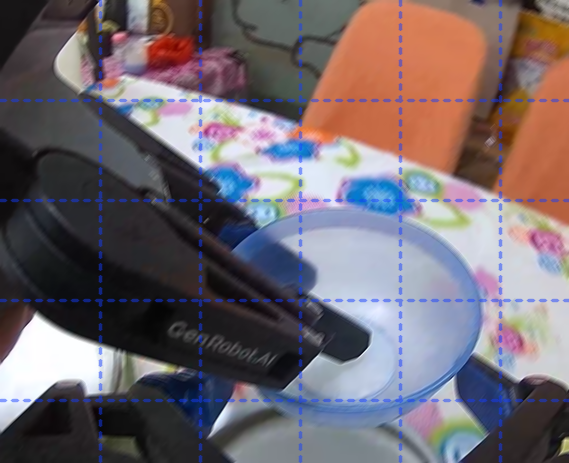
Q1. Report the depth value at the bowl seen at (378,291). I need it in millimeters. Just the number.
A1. 166

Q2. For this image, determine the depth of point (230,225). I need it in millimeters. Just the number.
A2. 177

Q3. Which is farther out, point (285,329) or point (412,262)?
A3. point (412,262)

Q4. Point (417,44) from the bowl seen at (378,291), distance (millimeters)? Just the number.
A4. 836

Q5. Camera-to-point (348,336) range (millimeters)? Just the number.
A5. 146

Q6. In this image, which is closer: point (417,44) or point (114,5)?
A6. point (417,44)

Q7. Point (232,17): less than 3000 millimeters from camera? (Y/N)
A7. Y

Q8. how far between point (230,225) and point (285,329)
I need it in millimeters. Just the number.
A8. 81

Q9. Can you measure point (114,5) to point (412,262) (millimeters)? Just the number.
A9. 2331

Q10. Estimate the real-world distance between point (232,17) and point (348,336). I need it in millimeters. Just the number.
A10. 1833

